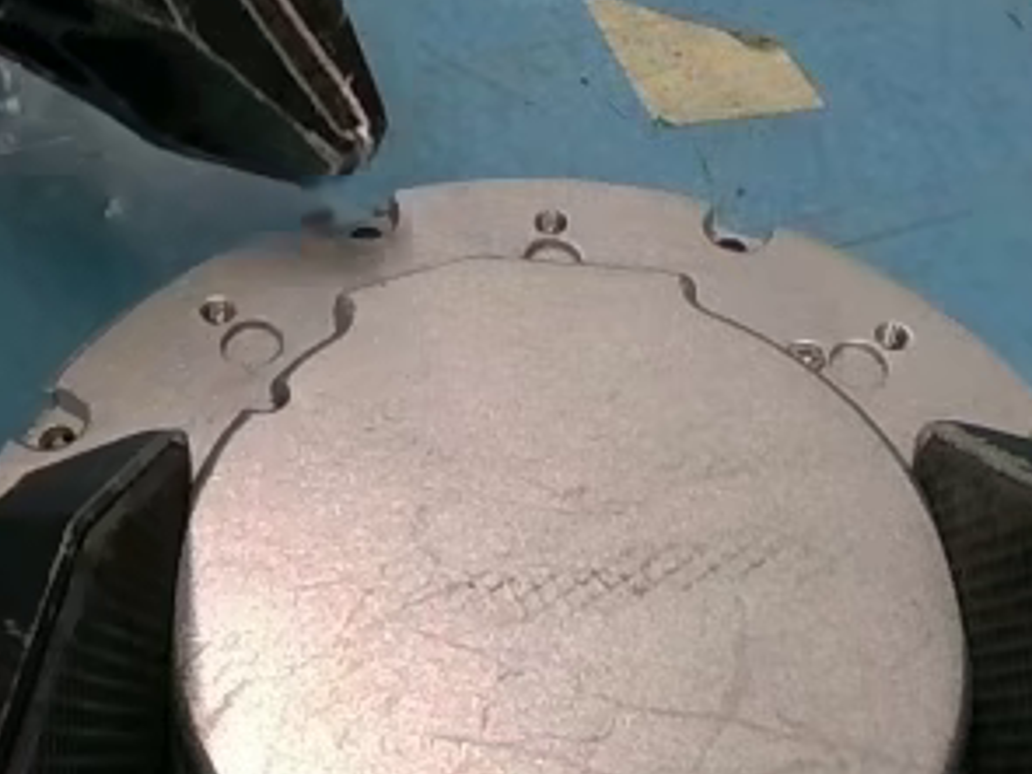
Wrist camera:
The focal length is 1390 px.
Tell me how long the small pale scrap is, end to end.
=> around 0.029 m
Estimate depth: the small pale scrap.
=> around 0.195 m
